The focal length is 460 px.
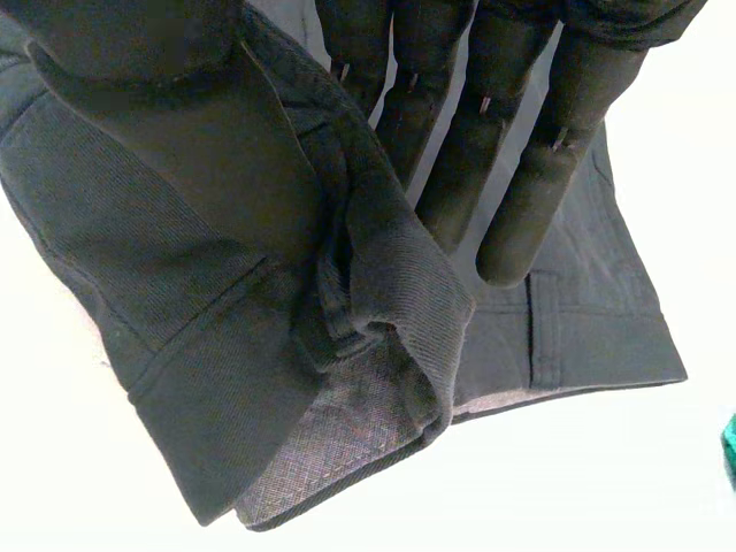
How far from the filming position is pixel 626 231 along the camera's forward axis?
1.056 feet

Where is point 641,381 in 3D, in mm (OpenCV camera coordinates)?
(170, 67, 276)

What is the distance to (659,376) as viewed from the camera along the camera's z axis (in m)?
0.286

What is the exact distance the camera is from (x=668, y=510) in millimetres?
255

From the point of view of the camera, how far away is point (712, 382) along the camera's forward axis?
0.335 metres

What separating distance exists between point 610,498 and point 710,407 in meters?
0.151

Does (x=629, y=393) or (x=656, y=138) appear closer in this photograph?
(x=629, y=393)

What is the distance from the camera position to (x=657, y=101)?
1.541 feet

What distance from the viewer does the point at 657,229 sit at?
36.8cm

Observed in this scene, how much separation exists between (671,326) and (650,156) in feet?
0.559

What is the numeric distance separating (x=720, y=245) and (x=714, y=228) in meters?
0.019

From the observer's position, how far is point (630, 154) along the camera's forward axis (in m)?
0.386

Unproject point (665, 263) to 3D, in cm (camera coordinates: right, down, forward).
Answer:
(23.9, -0.7, 35.6)

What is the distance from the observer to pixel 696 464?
287 millimetres

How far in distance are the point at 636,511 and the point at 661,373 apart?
9.2 cm

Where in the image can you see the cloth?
(207, 344)

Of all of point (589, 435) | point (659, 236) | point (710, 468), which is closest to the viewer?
point (589, 435)
